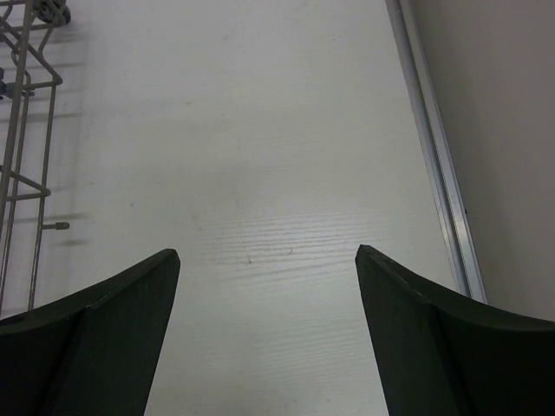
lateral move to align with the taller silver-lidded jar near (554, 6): not in the image
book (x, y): not found
metal rail visible: yes
